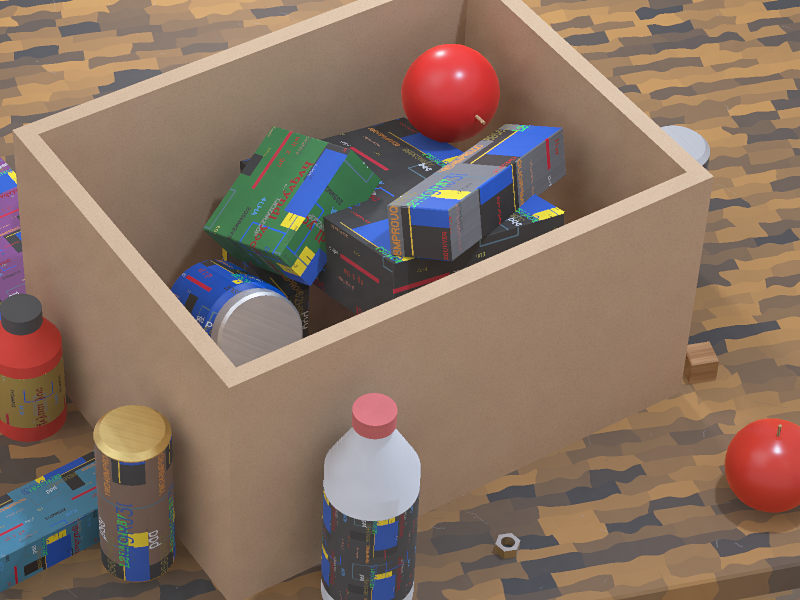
the box at pixel (476, 192) to the spot at pixel (322, 323) dist	0.8 feet
the box at pixel (476, 192) range from camera	6.2 feet
the bottle at pixel (30, 371) / the nut at pixel (508, 541) distance	1.2 feet
camera range to the nut at pixel (508, 541)	6.4 feet
the spot at pixel (591, 194) observed depth	6.7 feet
the bottle at pixel (30, 371) depth estimate	6.5 feet
depth reading for the spot at pixel (311, 471)	6.1 feet
the spot at pixel (320, 433) observed depth	6.1 feet
